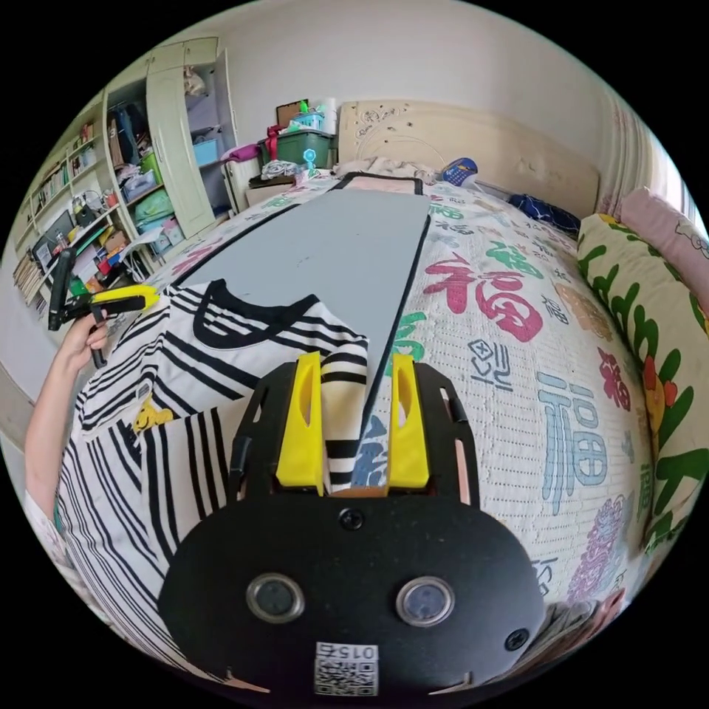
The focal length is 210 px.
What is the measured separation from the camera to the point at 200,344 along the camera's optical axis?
318 mm

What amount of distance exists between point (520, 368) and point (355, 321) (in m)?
0.311

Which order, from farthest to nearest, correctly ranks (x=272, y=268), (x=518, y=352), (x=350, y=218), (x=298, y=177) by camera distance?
1. (x=298, y=177)
2. (x=350, y=218)
3. (x=272, y=268)
4. (x=518, y=352)

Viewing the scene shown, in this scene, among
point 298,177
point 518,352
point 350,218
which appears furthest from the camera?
point 298,177

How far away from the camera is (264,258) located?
20.50 inches

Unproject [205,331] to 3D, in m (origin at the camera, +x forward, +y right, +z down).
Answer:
(0.335, -0.284, -0.056)

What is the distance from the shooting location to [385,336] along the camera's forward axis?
1.127ft

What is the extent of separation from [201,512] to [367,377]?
292 millimetres

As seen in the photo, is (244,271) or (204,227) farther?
(204,227)

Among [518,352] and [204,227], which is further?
[204,227]

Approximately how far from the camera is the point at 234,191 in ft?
6.251

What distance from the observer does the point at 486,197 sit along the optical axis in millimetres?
1161

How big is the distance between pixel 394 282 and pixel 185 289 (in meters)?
0.532

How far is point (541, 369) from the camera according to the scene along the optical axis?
0.297m

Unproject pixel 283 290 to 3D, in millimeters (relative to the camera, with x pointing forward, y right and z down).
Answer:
(420, -155, -151)

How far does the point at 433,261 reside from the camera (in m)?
0.493

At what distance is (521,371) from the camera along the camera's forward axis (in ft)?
0.975

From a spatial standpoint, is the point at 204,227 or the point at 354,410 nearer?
the point at 354,410

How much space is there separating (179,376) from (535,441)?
1.918 feet

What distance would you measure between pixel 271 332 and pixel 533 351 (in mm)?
492

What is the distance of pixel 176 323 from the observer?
36.4 centimetres

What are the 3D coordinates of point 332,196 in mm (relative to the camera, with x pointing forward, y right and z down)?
(945, -124, -909)

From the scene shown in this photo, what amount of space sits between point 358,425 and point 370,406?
5.4cm
